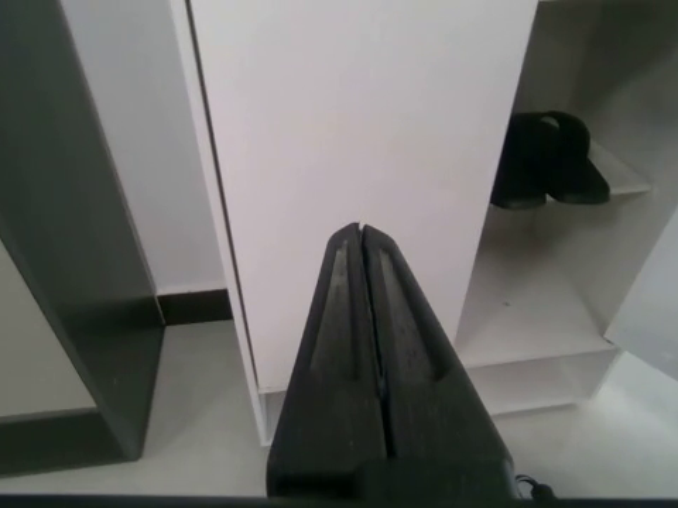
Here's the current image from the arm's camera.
Does the camera see the point at column 489, row 380 at a greater distance than the point at column 26, row 294? Reply YES or NO.
=> YES
So is the point at column 16, row 371 further from the camera than 100 cm, would you say? Reply YES or NO.
=> NO
Range to the point at column 483, row 147? Roughly is fine.
=> Somewhere near 41 cm.
how far apart the point at column 16, row 371 and the point at column 483, row 147
Roughly is fine.
=> I'd say 54 cm.
What depth would a depth sensor at the camera report for the point at column 596, row 257? Roughly is fine.
=> Depth: 67 cm.
Say the depth of the point at column 609, row 312. Roughly is fine.
=> The depth is 64 cm.
Determine the distance from the point at column 489, row 380 to the point at column 596, row 257. Roughly is fine.
=> About 24 cm.
the camera and the point at column 657, row 38 more than 24 cm apart? Reply YES or NO.
=> YES
